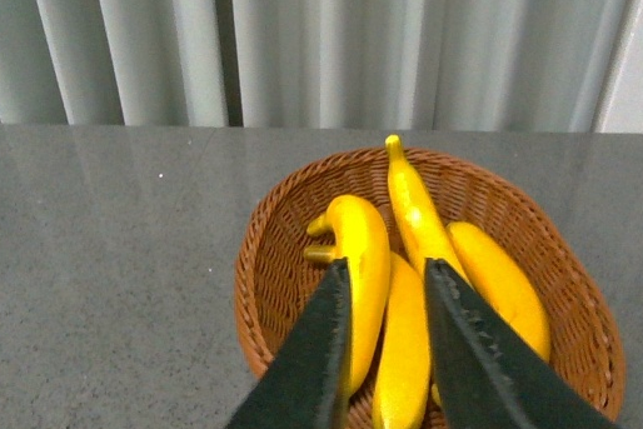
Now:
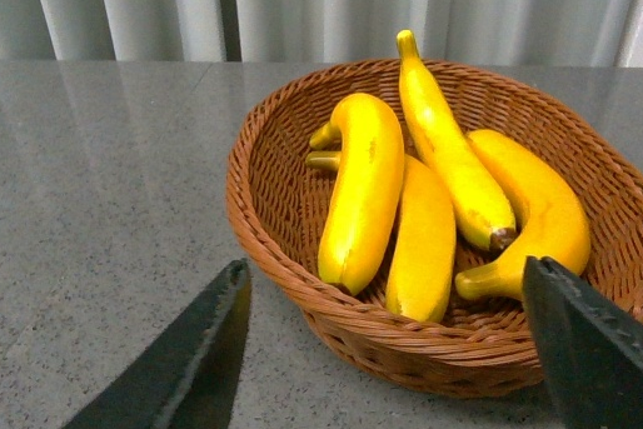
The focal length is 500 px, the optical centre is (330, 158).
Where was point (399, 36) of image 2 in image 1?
[387, 141]
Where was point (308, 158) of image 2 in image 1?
[306, 251]
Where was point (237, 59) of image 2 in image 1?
[238, 124]
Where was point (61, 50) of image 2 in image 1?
[73, 113]
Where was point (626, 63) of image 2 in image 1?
[602, 126]
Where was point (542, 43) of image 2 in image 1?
[524, 108]
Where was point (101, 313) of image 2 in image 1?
[126, 411]
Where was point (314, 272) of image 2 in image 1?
hidden
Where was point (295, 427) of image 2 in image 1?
out of view
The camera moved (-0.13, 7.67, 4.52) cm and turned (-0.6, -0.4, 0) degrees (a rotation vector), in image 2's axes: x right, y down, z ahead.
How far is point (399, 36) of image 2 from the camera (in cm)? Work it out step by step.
Match in image 1: (387, 141)
Lens distortion: small
Corrected for the turn = (387, 141) rotated by (0.6, 0.4, 0) degrees = (391, 136)
Shift in y = 136 - 36 = 100 px
Pixels from centre = 136 - 158 = -22 px
Depth = (focal length * move down - pixels from centre * move ahead) / shift = (500 * 7.67 - (-22) * 4.52) / 100 = (3835 - (-99.44)) / 100 = 3934.44 / 100 = 39.3 cm
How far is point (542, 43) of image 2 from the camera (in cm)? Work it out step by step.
Match in image 1: (524, 108)
Lens distortion: small
Corrected for the turn = (524, 108) rotated by (0.6, 0.4, 0) degrees = (528, 103)
Shift in y = 103 - 43 = 60 px
Pixels from centre = 103 - 158 = -55 px
Depth = (focal length * move down - pixels from centre * move ahead) / shift = (500 * 7.67 - (-55) * 4.52) / 60 = (3835 - (-248.6)) / 60 = 4083.6 / 60 = 68.1 cm
